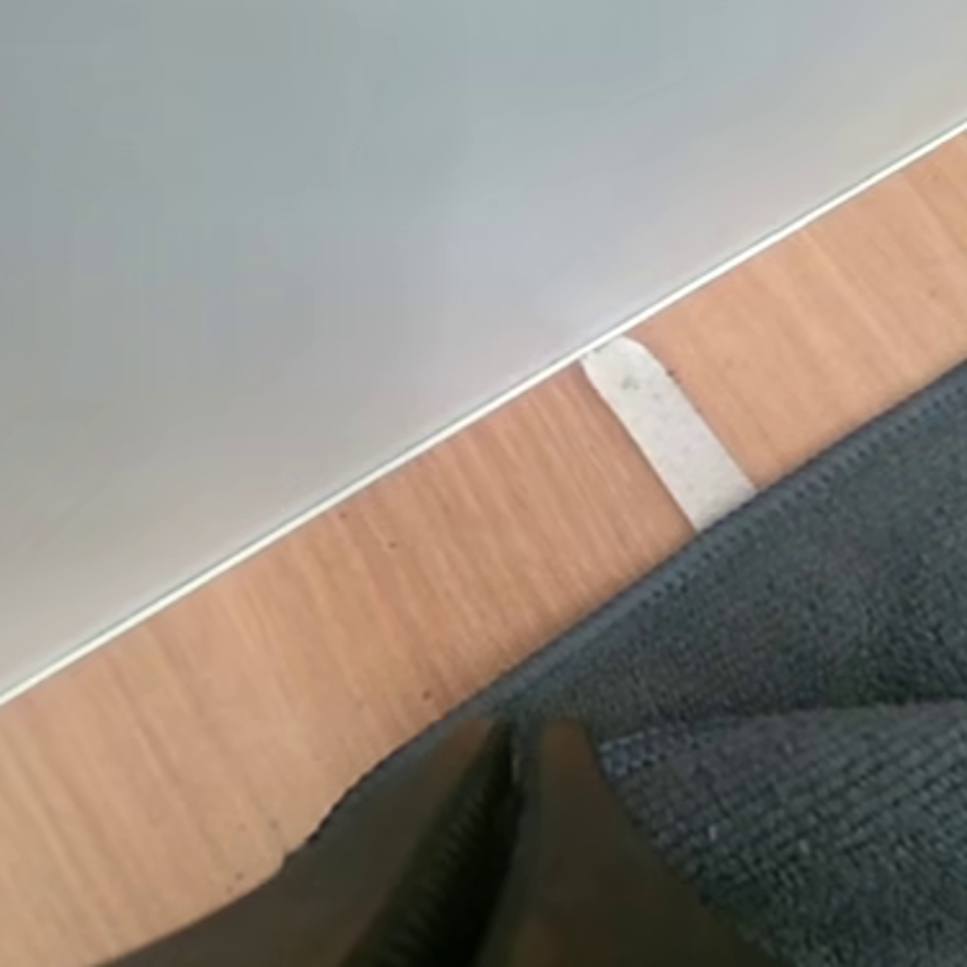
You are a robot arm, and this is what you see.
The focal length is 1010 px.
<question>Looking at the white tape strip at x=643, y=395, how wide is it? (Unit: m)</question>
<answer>0.011 meters</answer>
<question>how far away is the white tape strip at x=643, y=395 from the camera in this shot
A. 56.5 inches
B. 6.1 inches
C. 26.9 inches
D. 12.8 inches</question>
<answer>B</answer>
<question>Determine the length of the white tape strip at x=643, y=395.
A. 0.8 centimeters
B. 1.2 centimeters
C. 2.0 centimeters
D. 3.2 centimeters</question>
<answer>D</answer>
